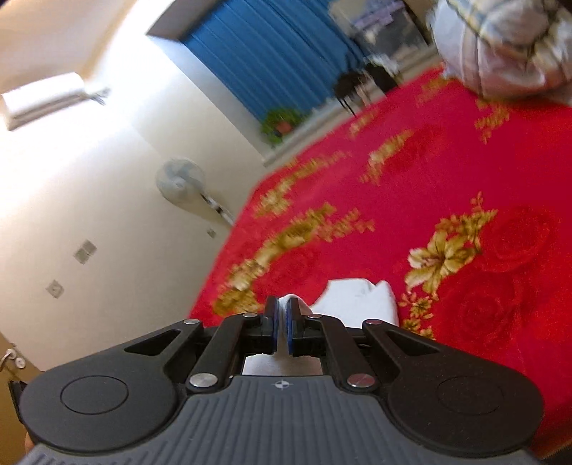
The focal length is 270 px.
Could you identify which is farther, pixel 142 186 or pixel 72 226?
pixel 142 186

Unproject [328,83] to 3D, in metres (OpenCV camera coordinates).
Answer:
(0.465, -1.601, 2.395)

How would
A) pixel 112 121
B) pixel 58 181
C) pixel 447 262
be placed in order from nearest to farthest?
pixel 447 262
pixel 58 181
pixel 112 121

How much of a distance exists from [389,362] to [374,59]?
239.9 cm

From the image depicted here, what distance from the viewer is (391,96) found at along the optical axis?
137.5 centimetres

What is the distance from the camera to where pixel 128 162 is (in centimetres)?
208.7

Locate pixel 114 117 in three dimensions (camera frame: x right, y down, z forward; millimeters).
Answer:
(-1716, -1238, 2119)

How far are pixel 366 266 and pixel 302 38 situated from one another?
263.4 cm

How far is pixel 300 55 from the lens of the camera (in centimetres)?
226.2

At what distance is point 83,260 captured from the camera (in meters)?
1.444

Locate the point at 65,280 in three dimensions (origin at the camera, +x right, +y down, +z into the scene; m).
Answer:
(-1.388, 0.258, 1.278)

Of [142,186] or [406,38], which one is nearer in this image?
[406,38]

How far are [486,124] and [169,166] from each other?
2.247 m

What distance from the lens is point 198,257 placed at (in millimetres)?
2305

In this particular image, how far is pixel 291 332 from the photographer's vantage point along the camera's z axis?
9.5 cm

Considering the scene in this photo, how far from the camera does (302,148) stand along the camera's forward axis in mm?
2220

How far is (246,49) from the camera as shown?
230.7cm

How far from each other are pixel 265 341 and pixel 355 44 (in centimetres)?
290.8

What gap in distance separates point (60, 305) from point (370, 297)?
1.717 m

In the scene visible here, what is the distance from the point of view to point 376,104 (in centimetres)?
145.9

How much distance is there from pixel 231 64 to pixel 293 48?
0.692 metres

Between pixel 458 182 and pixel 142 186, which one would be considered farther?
pixel 142 186

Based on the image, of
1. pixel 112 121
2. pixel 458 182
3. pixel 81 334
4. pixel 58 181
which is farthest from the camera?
pixel 112 121
